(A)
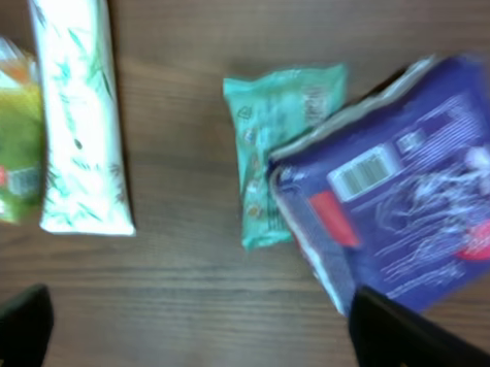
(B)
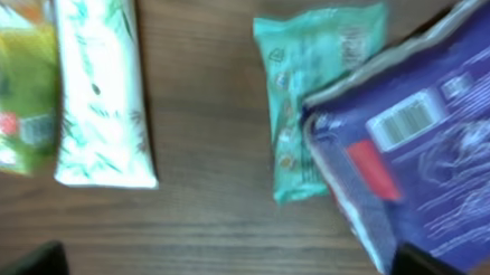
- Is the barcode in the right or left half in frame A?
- right
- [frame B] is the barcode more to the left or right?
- right
